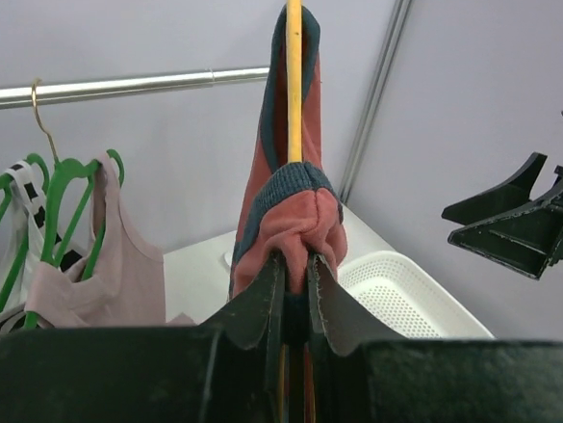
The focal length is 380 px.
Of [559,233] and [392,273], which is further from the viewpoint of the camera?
[392,273]

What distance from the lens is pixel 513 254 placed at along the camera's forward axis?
1.073 feet

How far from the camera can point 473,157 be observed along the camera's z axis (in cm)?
86.2

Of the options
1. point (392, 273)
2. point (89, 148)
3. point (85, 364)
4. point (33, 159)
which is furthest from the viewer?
point (392, 273)

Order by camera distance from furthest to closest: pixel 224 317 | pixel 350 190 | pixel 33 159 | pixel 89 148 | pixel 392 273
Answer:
1. pixel 350 190
2. pixel 392 273
3. pixel 89 148
4. pixel 33 159
5. pixel 224 317

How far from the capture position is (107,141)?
69.7 cm

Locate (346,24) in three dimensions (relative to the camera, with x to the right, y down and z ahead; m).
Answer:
(0.150, -0.429, 0.853)

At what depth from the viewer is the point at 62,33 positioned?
0.559 m

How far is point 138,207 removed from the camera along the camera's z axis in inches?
32.43

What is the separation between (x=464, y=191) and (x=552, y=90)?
28.6 centimetres

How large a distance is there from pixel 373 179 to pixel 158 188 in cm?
63.5

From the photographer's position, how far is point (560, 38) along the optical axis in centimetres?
66.2

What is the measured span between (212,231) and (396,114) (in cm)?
58.9

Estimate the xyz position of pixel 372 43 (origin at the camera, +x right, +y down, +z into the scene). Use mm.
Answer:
(231, -422, 936)

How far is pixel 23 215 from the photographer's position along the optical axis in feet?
1.490

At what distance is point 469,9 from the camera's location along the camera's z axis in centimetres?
77.9

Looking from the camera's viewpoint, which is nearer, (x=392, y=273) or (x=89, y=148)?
(x=89, y=148)

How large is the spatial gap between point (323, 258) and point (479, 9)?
86.8 centimetres

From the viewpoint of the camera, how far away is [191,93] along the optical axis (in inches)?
29.02

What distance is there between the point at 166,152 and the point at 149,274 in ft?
0.915

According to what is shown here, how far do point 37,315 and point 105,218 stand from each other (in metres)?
0.193

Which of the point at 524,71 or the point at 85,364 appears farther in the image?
the point at 524,71

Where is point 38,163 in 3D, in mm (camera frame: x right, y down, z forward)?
(-338, -67, 532)
